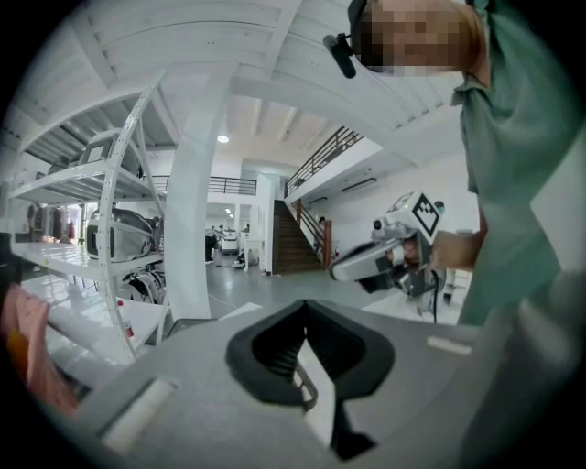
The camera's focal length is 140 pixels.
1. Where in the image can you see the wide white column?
[197, 219]
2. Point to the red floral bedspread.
I can't spot any red floral bedspread.
